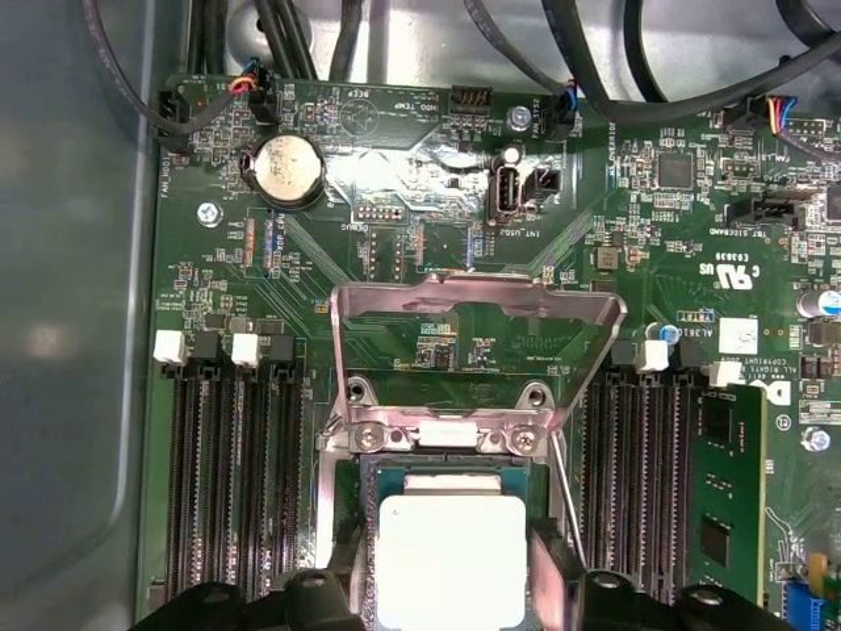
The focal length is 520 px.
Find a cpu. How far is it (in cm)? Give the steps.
Position in the image: (447, 554)
Edge pixels: (374, 542), (527, 545)
Apparent size = sqrt((527 - 374)^2 + (545 - 542)^2) = 153 px
Physical size ≈ 4.4 cm
Depth = focal length * physical size / apparent size = 520 * 4.4 / 153 = 15.0 cm
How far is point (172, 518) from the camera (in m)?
0.153
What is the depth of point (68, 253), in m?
0.121
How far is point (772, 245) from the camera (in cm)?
16.9
